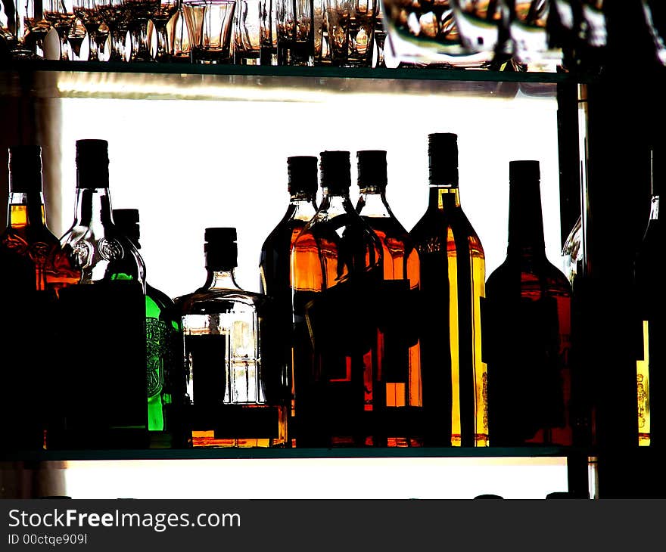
The longest side of the wine bottle at pixel 450,309 is approximately 0.30 meters.
The distance from the bottle neck at pixel 525,219 to the wine bottle at pixel 450,309 is 0.15 meters.
A gripper closing on the bottle neck at pixel 525,219 needs an opening of about 0.03 meters.
